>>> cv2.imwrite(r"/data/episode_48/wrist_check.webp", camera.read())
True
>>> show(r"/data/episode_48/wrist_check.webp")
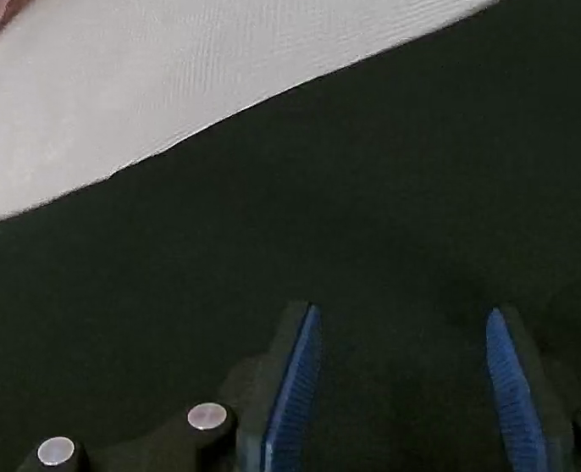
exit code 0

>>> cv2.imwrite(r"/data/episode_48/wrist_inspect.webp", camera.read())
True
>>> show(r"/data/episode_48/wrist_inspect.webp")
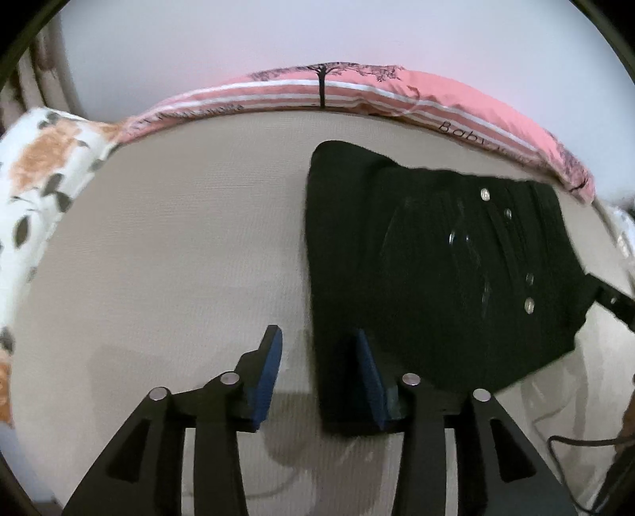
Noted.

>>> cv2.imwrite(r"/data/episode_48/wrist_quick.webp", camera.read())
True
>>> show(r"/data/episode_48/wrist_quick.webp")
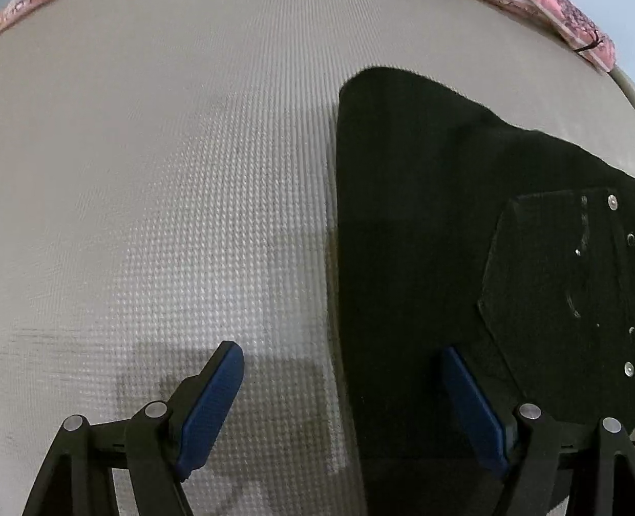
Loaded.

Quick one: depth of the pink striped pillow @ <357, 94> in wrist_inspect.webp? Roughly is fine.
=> 253 mm
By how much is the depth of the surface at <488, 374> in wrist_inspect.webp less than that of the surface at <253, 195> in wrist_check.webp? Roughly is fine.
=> 129 mm
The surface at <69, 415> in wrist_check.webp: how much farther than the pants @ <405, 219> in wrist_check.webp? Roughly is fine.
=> 59 mm
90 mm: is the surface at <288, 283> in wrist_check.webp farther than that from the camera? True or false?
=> True
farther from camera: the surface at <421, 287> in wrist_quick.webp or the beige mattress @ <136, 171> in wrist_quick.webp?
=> The beige mattress @ <136, 171> in wrist_quick.webp
